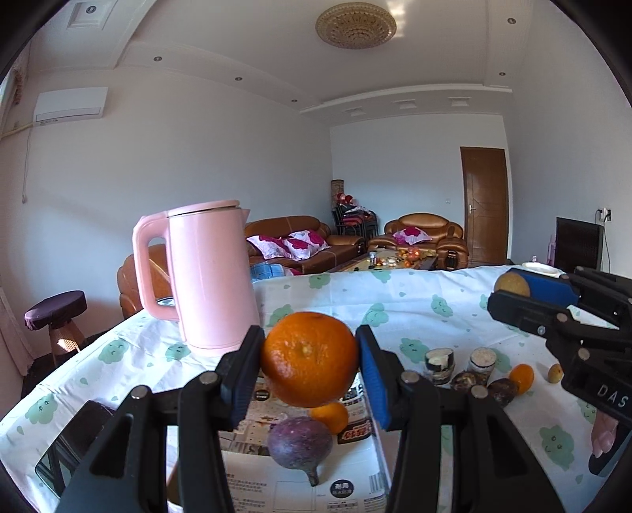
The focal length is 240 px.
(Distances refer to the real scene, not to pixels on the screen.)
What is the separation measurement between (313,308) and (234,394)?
0.388 metres

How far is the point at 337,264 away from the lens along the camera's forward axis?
300.6cm

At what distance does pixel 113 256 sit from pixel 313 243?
7.768ft

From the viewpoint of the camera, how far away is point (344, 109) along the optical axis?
361.5cm

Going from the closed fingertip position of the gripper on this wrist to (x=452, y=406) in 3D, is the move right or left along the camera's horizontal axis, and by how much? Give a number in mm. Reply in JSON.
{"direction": "right", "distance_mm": 49}

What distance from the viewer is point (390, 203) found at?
422.8 cm

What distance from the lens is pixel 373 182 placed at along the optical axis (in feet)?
14.149

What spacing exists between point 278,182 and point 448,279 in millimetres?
3379

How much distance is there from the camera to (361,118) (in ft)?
13.008

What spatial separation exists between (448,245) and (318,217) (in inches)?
91.93

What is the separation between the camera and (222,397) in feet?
0.231

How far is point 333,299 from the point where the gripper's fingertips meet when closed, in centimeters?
34.1

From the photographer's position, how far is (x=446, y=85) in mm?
2351

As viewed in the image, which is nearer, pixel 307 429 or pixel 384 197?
pixel 307 429

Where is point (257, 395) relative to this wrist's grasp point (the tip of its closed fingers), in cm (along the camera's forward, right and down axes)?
(12.1, -6.1, 11.2)

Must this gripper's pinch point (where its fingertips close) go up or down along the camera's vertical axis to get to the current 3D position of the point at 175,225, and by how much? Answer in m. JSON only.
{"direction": "up", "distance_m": 0.097}

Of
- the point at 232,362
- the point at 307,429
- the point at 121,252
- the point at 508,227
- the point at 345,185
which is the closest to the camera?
the point at 232,362

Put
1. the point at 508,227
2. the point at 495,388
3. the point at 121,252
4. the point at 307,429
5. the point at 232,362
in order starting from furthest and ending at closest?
the point at 508,227
the point at 121,252
the point at 495,388
the point at 307,429
the point at 232,362

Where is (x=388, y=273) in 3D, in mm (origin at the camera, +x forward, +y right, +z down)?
(497, 168, 8)

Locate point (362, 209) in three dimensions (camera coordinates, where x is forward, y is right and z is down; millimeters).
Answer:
(4162, 942, -1076)

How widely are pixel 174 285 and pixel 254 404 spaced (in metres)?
0.211

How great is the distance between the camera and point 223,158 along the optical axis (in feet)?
8.665

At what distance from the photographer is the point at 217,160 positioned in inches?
101.05

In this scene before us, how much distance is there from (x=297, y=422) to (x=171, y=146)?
2.793m

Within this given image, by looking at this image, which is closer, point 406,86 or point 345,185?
point 406,86

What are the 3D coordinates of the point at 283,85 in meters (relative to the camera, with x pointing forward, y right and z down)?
(2.737, -0.369, -2.664)

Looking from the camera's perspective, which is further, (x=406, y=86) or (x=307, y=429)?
(x=406, y=86)
